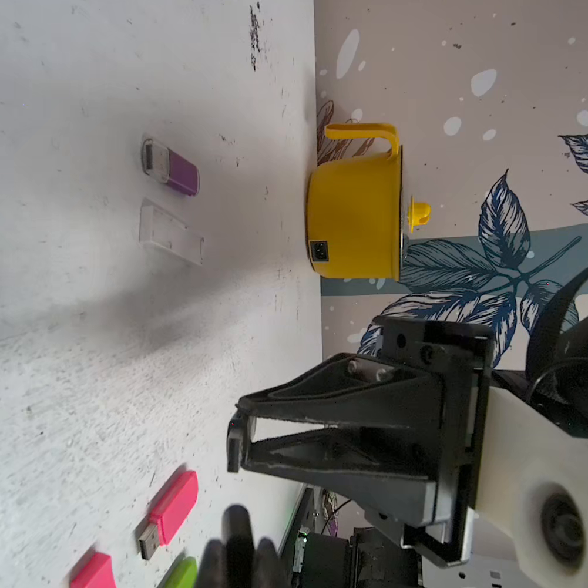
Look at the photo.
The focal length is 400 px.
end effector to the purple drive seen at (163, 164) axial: 16.0 cm
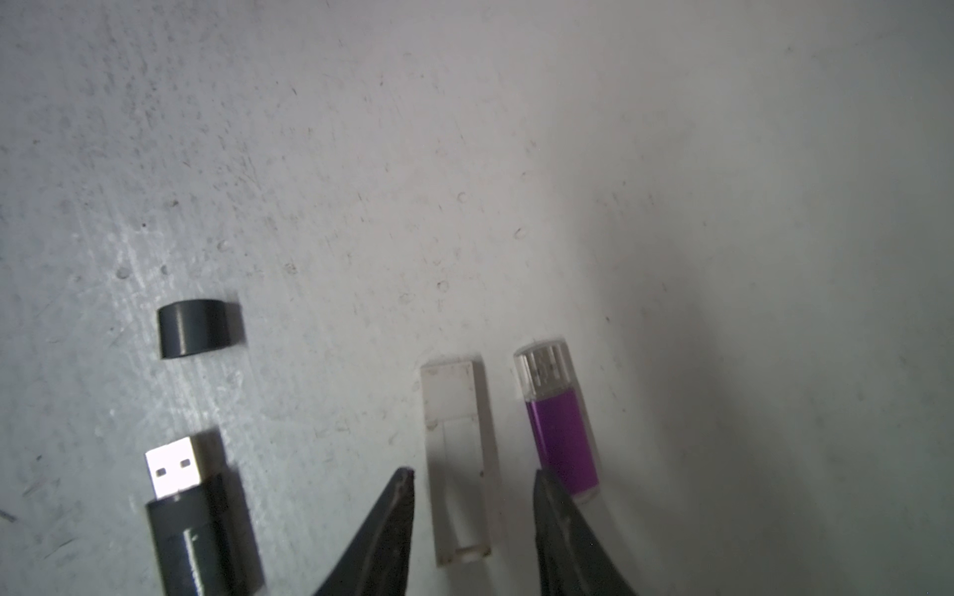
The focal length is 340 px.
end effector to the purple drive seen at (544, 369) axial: 2.9 cm
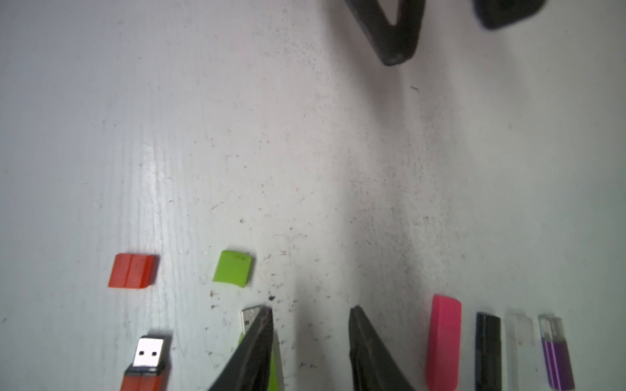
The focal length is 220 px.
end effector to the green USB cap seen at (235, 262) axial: 3.5 cm
